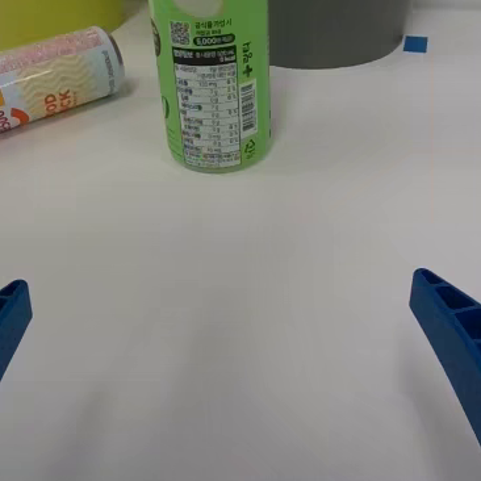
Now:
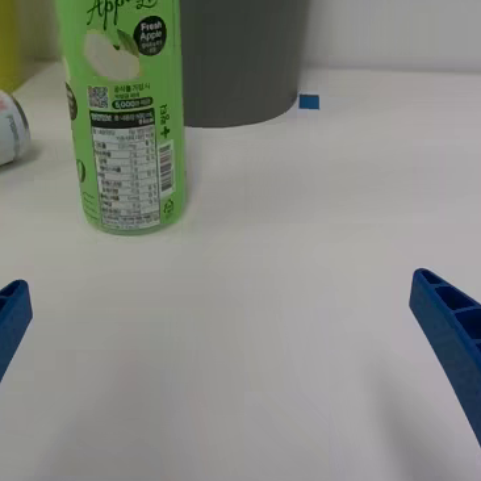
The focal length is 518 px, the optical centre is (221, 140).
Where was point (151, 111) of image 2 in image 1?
[233, 48]
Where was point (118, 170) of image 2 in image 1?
[200, 108]
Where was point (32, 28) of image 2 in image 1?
out of view
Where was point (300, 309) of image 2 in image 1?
[374, 261]
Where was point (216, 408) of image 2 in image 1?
[274, 348]
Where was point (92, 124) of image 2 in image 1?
[175, 60]
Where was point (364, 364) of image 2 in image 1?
hidden
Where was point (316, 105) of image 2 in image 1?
[422, 49]
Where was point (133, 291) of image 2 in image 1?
[207, 227]
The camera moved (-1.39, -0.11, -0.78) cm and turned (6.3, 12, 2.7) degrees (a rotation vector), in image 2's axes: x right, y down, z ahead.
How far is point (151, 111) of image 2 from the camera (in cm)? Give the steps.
In image 1: (233, 48)
Lens distortion: small
Without the rotation = (233, 48) rotated by (-6.3, -12, -2.7) degrees = (121, 107)
Parallax in x = 121 - 151 = -30 px
Pixels from centre = 121 - 221 = -100 px
Depth = (focal length * move right - pixels from centre * move ahead) / parallax = (518 * (-1.39) - (-100) * (-0.78)) / (-30) = (-720.02 - 78) / (-30) = -798.02 / (-30) = 26.6 cm
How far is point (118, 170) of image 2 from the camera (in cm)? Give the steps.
In image 1: (200, 108)
Lens distortion: small
Without the rotation = (200, 108) rotated by (-6.3, -12, -2.7) degrees = (89, 169)
Parallax in x = 89 - 118 = -29 px
Pixels from centre = 89 - 221 = -132 px
Depth = (focal length * move right - pixels from centre * move ahead) / parallax = (518 * (-1.39) - (-132) * (-0.78)) / (-29) = (-720.02 - 102.96) / (-29) = -822.98 / (-29) = 28.4 cm
